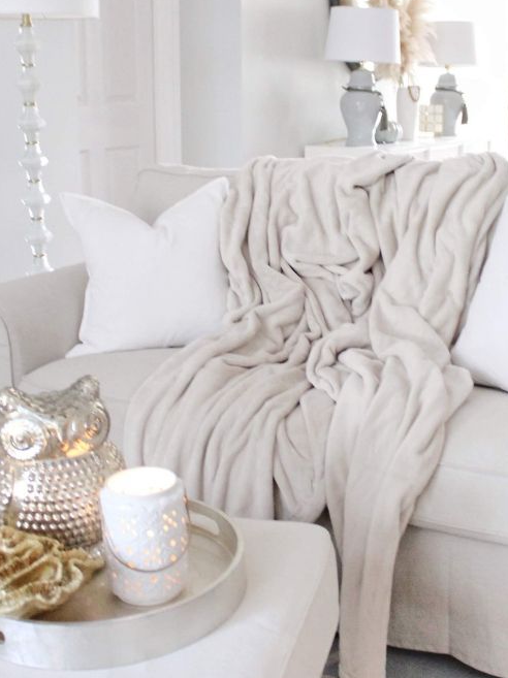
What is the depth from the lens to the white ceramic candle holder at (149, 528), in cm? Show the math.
Opposite edges: (140, 467), (152, 607)
Real size across the view ≈ 17.6 cm
Apparent size = √((152 - 140)² + (607 - 467)²) = 141 px
Focal length ≈ 1040 px
Distance from the camera = focal length × real size / apparent size = 1040 × 17.6 / 141 = 129.8 cm
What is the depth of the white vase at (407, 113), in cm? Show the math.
Opposite edges: (407, 85), (407, 141)
Real size across the view ≈ 29.3 cm
Apparent size = 141 - 85 = 56 px
Distance from the camera = focal length × real size / apparent size = 1040 × 29.3 / 56 = 544.1 cm
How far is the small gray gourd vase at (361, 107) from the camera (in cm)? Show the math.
Opposite edges: (360, 66), (360, 147)
Real size across the view ≈ 36.9 cm
Apparent size = 147 - 66 = 81 px
Distance from the camera = focal length × real size / apparent size = 1040 × 36.9 / 81 = 473.8 cm
